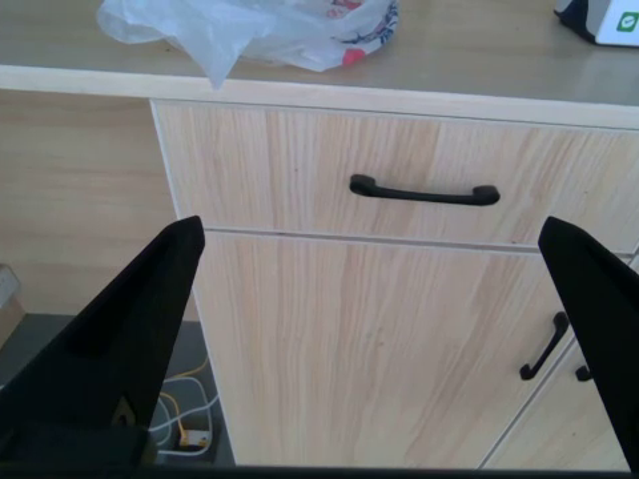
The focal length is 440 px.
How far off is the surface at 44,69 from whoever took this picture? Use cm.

Approximately 32.0 centimetres.

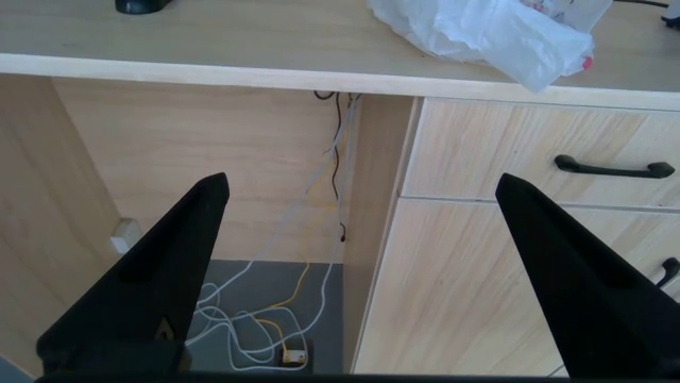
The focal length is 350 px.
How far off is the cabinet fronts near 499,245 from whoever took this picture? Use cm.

Approximately 48.7 centimetres.

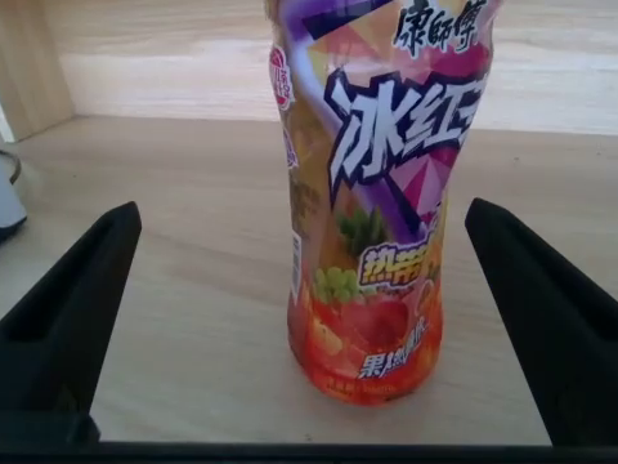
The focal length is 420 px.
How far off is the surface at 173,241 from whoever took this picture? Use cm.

Approximately 27.8 centimetres.

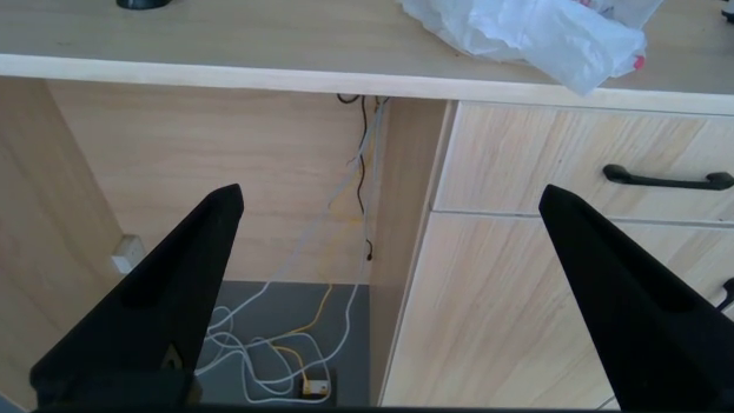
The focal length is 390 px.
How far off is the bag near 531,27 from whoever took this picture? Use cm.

Approximately 28.7 centimetres.

